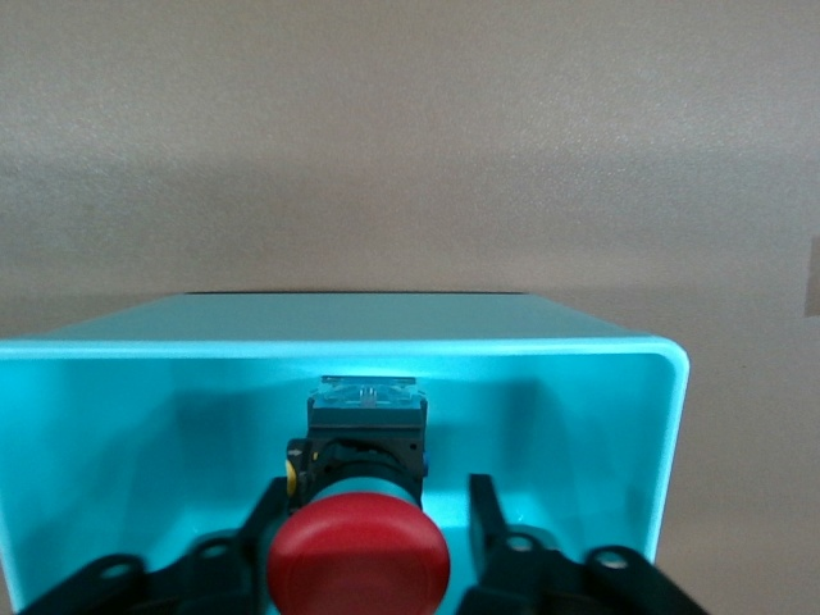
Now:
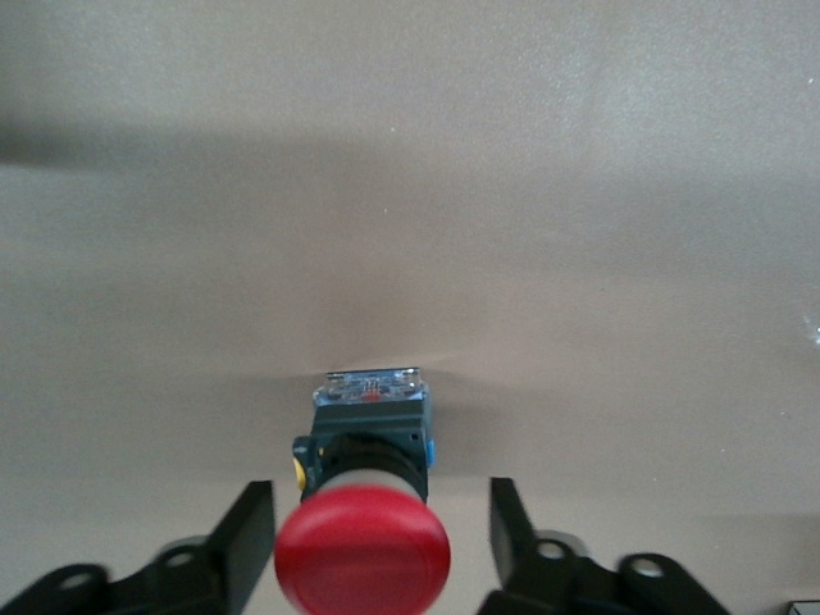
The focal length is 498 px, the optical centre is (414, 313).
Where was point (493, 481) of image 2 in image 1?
on the gripper
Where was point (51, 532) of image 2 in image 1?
out of view
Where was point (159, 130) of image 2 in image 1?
[706, 517]
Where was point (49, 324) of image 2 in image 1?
out of view
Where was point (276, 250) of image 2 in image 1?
[768, 579]
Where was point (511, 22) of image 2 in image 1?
out of view
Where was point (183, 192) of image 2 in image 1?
[713, 552]
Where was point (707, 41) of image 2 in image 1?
out of view
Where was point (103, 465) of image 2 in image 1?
out of view
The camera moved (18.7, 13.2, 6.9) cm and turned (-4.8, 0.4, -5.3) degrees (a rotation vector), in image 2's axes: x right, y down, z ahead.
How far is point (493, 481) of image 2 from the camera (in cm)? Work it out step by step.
In image 1: it moves with the camera, so can't triangulate
Estimated depth ≈ 15.0 cm
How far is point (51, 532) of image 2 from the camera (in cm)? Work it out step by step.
In image 1: out of view, so can't triangulate
Estimated depth ≈ 19.2 cm
